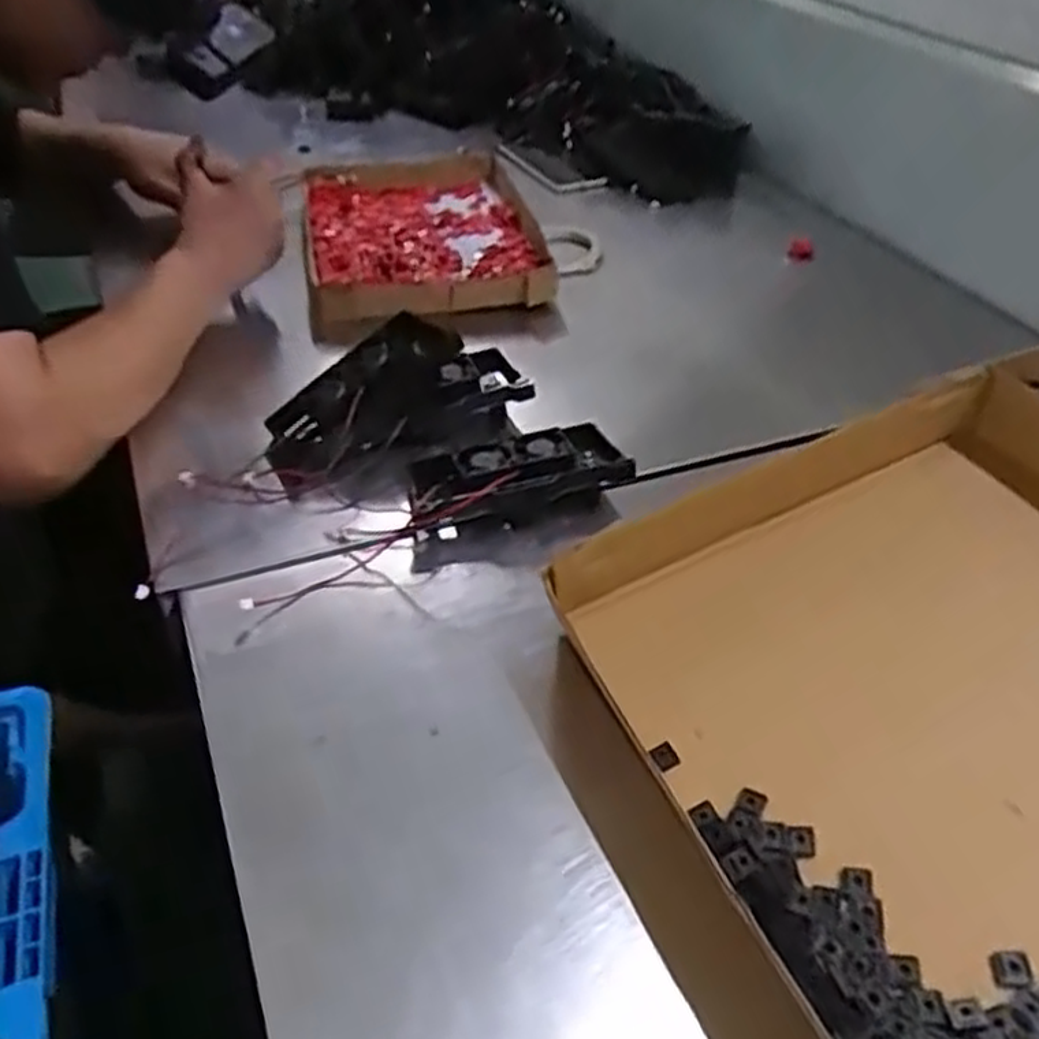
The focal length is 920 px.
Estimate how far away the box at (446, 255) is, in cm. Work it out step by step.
Endpoints: (304, 261), (540, 228)
Physical span ≈ 23.9 cm
Span in the image = sqrt((540 - 304)^2 + (261 - 228)^2) = 238 px
Depth = focal length * physical span / span in the image = 920 * 23.9 / 238 = 92.4 cm
